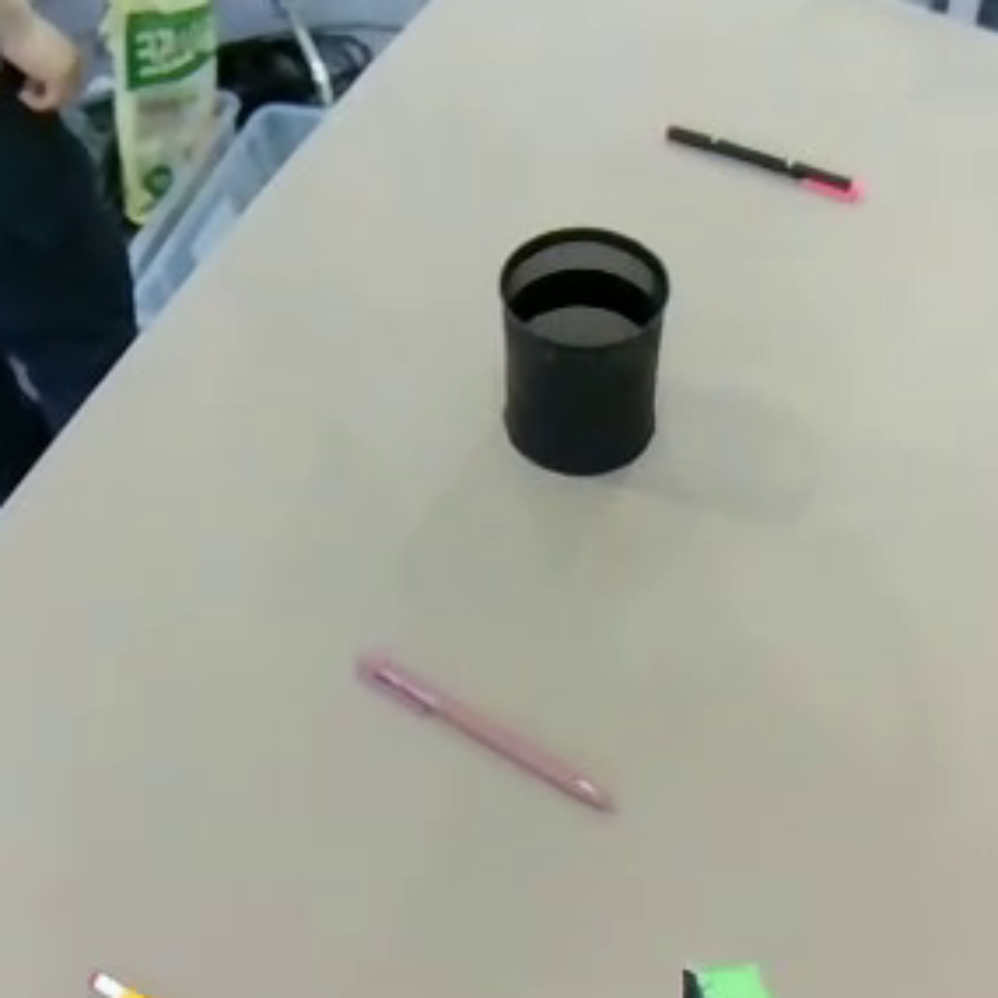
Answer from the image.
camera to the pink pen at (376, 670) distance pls 61cm
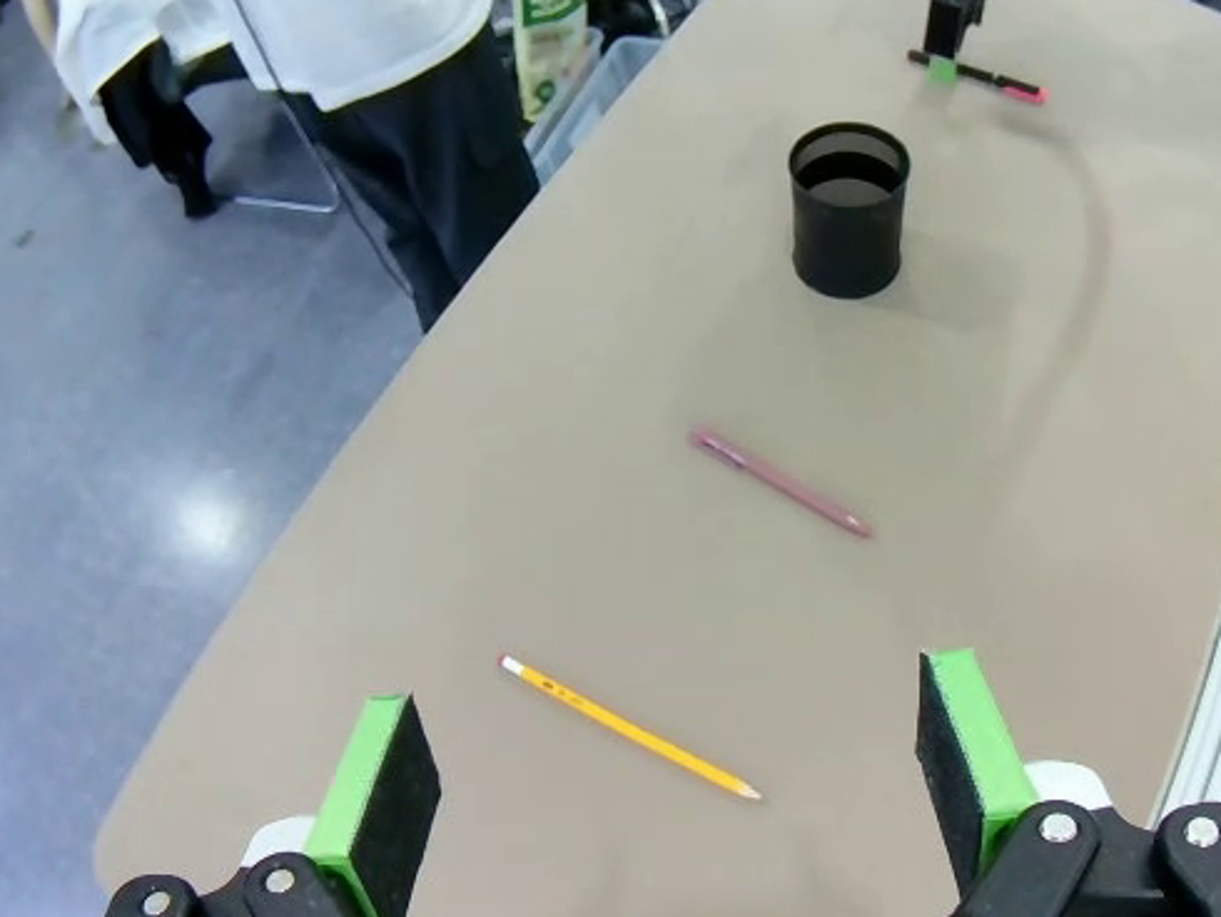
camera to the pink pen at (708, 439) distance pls 61cm
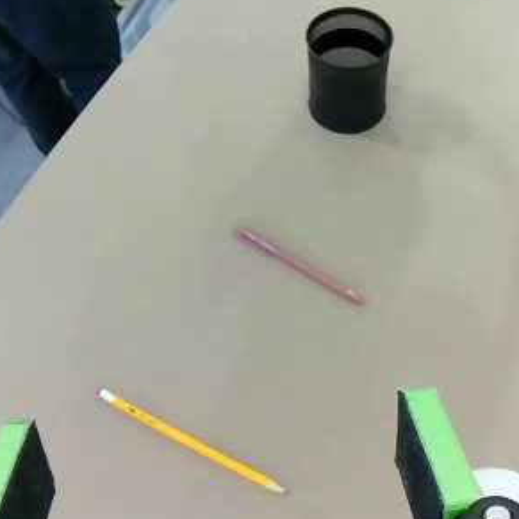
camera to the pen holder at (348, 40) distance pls 62cm
